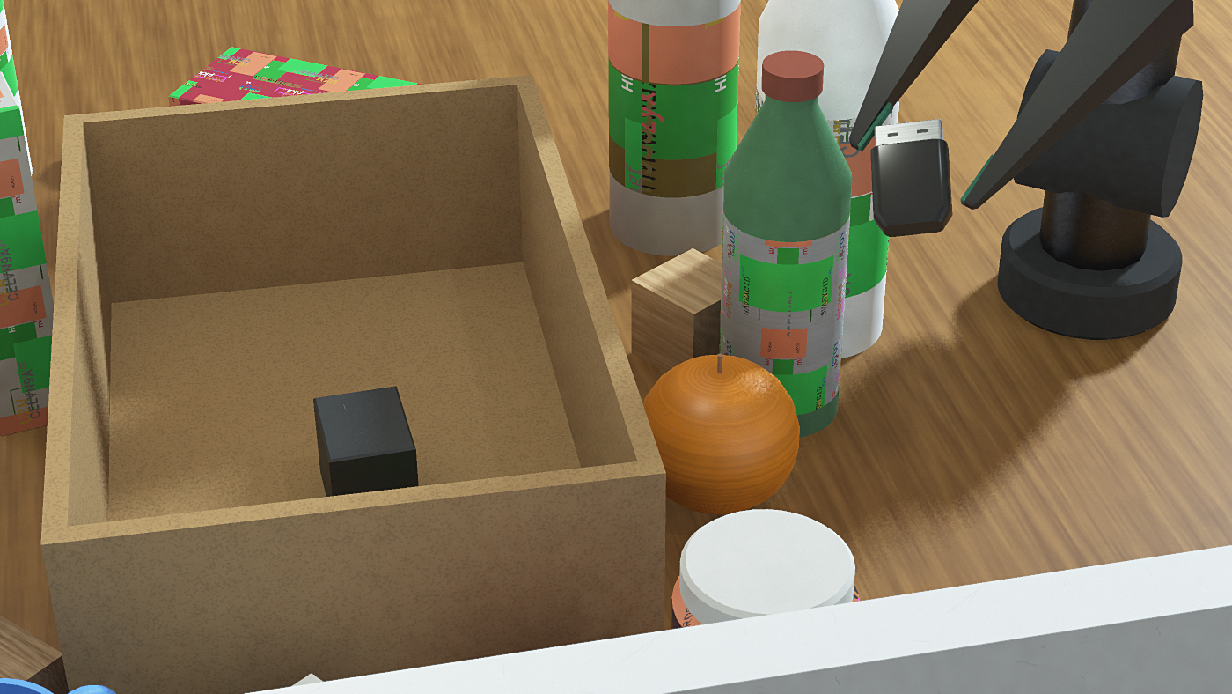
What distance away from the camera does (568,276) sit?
1099mm

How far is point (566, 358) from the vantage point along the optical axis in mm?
1143

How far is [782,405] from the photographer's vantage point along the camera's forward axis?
1074 millimetres

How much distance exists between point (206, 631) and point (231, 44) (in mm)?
707

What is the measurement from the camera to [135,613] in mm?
923

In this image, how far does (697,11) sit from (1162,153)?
0.265 metres

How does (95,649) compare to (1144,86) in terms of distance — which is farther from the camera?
(1144,86)

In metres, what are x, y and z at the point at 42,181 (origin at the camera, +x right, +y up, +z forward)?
(-0.363, 0.104, 1.388)

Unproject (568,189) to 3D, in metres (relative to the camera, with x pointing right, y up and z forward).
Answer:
(-0.024, 0.081, 1.135)

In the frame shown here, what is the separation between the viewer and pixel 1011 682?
1.636ft

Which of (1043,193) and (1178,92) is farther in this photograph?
(1043,193)

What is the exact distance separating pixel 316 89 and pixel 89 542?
49.9 cm

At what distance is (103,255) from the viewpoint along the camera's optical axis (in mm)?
1242

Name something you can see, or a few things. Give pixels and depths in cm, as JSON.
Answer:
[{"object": "block", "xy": [677, 310], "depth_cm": 117.8}]

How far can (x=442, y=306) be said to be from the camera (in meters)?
1.259

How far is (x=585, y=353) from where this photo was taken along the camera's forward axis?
1067 mm

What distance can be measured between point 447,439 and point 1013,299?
1.106 ft

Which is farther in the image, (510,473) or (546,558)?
(510,473)
